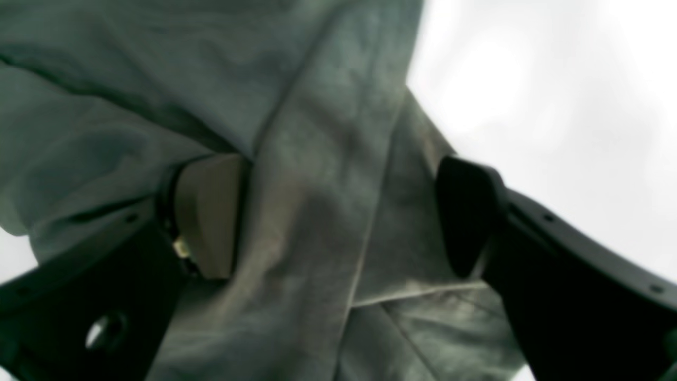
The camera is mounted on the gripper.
Where along the depth axis is the point at 456,150, counting from the camera? A rough figure will do. Don't use digits.
Answer:
eleven centimetres
The t-shirt near 317,159 vs the point at 446,96: is the first one nearer the camera? Answer yes or no.
Answer:
yes
I'm wondering how far the point at 499,234 is from the t-shirt near 317,159. A rough figure will do. Don't use digits.
Answer:
six centimetres
Let me check the distance from the point at 283,196 to the point at 456,150. A rough figure will do. Don't use digits.
Answer:
seven centimetres
Estimate how far from the lens the point at 499,234 is. A rough figure will do. Don't use digits.
Answer:
seven centimetres
What's the depth of the point at 283,196 in this frame? A rough figure will do. Don't use digits.
Answer:
ten centimetres
Find the depth of the point at 532,183. A rough figure will do. Don't use digits.
Answer:
twelve centimetres
